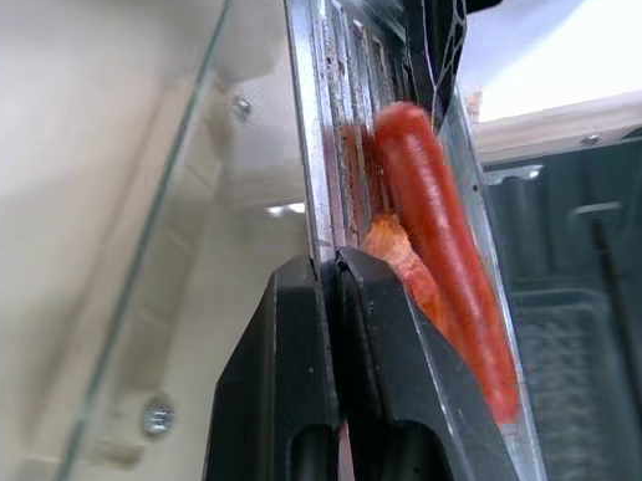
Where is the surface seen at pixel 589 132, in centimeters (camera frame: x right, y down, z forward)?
(14.5, -5.9, 26.8)

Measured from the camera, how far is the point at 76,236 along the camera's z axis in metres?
0.161

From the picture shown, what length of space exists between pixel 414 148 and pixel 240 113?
15.6 centimetres

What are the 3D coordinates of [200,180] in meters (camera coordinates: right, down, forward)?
(-0.056, -0.028, 0.227)

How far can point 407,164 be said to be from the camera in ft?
0.451

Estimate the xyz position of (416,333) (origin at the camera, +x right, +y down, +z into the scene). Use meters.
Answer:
(0.013, 0.013, 0.069)

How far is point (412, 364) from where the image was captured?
0.213ft

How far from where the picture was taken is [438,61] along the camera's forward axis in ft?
0.525

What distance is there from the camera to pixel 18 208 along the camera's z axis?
144 millimetres

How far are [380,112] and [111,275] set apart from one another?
0.107m

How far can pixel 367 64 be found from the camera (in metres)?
0.153

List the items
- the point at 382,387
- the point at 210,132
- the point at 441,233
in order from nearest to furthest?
the point at 382,387 < the point at 441,233 < the point at 210,132

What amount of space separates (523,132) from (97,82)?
22.2 cm

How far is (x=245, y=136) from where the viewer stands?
269 mm

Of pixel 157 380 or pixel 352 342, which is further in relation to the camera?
pixel 157 380

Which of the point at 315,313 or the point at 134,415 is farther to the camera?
the point at 134,415

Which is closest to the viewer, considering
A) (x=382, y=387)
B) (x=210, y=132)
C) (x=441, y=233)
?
(x=382, y=387)

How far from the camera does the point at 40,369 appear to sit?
141 mm

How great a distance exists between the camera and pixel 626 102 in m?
0.258

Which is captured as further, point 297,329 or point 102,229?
point 102,229

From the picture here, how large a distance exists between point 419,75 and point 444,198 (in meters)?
0.055

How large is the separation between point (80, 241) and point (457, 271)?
0.121 metres

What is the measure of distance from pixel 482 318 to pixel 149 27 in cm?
18.6
